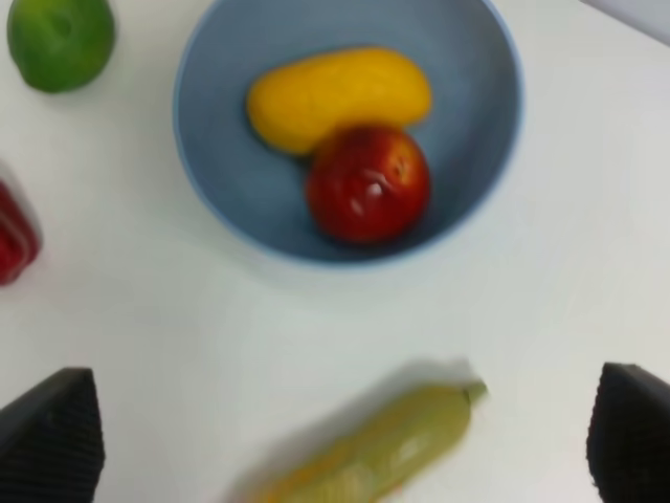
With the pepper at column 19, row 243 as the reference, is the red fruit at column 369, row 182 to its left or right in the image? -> right
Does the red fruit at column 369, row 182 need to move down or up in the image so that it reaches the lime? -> up
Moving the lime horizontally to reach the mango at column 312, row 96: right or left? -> right
